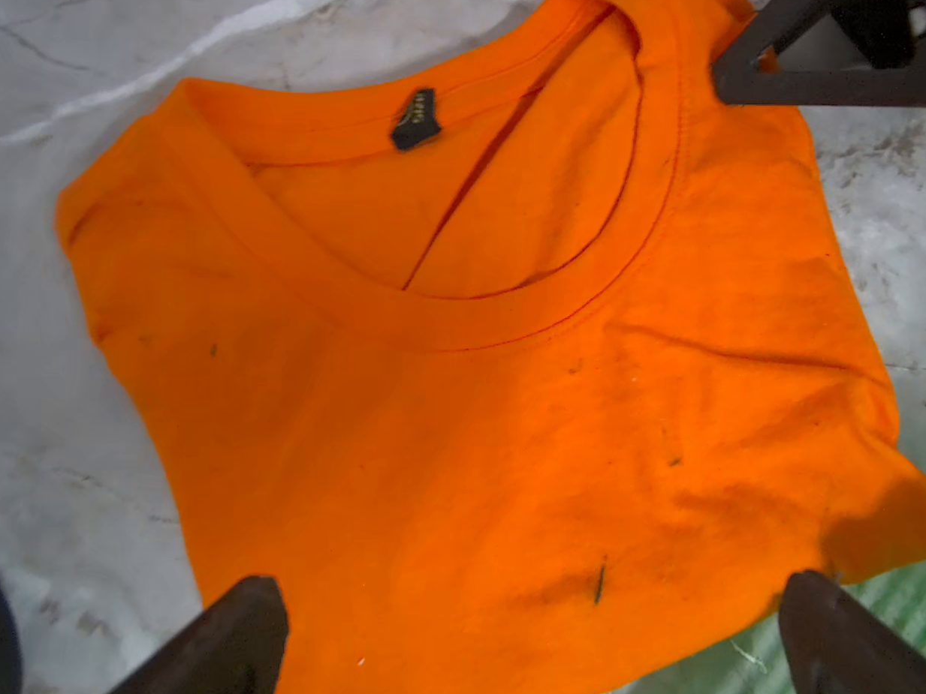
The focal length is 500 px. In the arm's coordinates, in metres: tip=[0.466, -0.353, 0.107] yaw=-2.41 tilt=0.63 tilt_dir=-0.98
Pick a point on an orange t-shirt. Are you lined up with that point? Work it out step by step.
Orange t-shirt: at (498, 369)
Where the gripper would land if it went straight down: (517, 508)
Error right in the image ≈ -0.007 m
Error up in the image ≈ 0.044 m
Image right, in the arm's axes = (cos(yaw), sin(yaw)) = (cos(-2.41), sin(-2.41)) = (-0.744, -0.668)
Image up, in the arm's axes = (-sin(yaw), cos(yaw)) = (0.668, -0.744)
Move = error right × image right + error up × image up = -0.007 × (-0.744, -0.668) + 0.044 × (0.668, -0.744) = (0.035, -0.028) m
Target = tip + move = (0.466, -0.353) + (0.035, -0.028) = (0.501, -0.381) m
Length of the move = √(0.035² + (-0.028)²) = 0.045 m
Lined up (within 0.02 m)? 0.045 ≥ 0.02, so no
